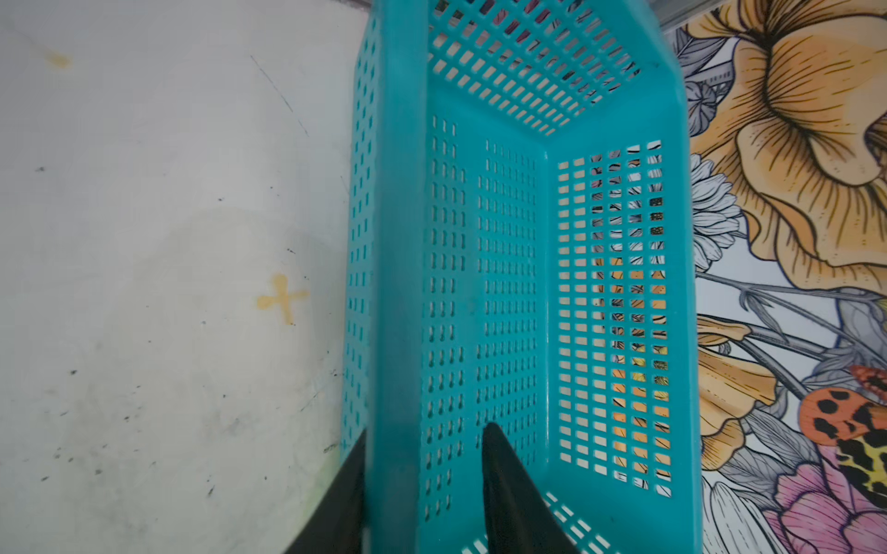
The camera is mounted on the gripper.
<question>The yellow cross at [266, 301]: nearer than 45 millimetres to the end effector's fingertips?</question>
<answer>nope</answer>
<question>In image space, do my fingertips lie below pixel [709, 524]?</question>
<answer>nope</answer>
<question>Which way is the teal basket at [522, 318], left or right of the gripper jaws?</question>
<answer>right</answer>
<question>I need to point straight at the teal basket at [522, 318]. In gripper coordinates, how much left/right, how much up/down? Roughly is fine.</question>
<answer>right by 7 centimetres, down by 6 centimetres</answer>
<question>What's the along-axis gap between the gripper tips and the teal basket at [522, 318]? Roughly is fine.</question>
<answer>14 centimetres</answer>
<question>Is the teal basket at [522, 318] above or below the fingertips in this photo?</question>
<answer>above</answer>
